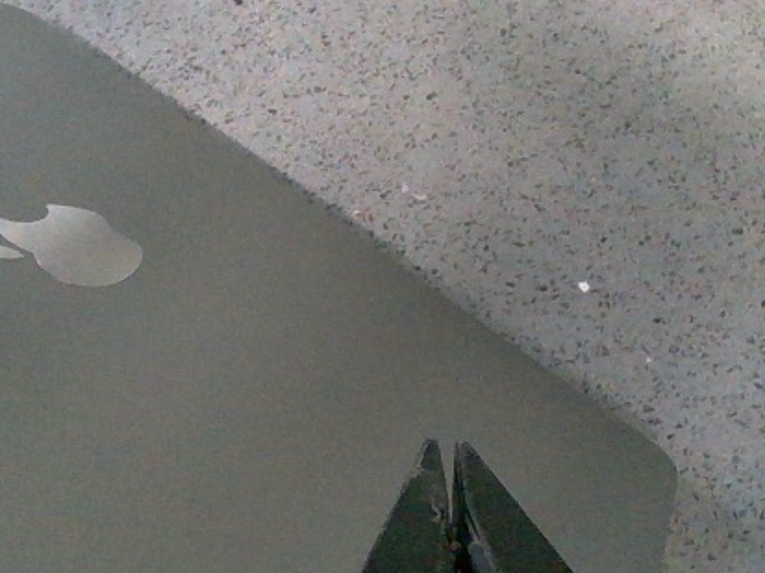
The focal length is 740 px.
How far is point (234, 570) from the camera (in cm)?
21.1
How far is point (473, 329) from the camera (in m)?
0.240
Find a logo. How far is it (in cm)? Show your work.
Position in the image: (75, 243)
Edge pixels: (48, 273), (71, 206)
Size in the image = √((71 − 48)² + (273 − 206)²) = 71 px
Physical size ≈ 2.6 cm
Depth = focal length × physical size / size in the image = 740 × 2.6 / 71 = 27.1 cm
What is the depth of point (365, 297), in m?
0.247
